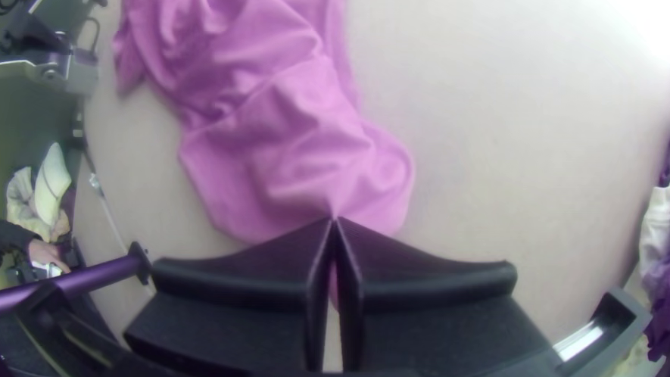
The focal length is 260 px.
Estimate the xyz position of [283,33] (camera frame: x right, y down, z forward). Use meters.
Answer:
(-0.035, -0.102, 0.149)

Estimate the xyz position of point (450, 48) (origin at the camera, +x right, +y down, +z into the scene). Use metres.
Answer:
(0.079, -0.093, 0.145)

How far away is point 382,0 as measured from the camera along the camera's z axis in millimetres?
152

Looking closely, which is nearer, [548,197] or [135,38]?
[548,197]

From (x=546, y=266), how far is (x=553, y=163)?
0.079 m

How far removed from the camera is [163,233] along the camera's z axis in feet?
0.789

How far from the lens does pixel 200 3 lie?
15.9 centimetres

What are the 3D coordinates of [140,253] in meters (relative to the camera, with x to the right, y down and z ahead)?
(-0.246, 0.093, 0.257)

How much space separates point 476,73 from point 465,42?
0.93 inches

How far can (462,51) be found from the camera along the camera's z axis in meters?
0.143

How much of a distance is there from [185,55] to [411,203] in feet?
0.706

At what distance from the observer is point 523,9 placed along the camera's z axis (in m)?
0.122

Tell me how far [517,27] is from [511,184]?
11.6 cm

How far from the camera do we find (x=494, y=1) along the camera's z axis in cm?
12.8

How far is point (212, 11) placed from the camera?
0.158 m

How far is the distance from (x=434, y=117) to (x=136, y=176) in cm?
31.7

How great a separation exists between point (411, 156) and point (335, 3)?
123mm

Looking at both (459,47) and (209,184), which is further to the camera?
(209,184)

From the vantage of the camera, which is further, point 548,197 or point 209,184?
point 209,184

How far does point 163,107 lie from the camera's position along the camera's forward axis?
0.220m

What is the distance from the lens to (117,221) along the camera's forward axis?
27.5cm
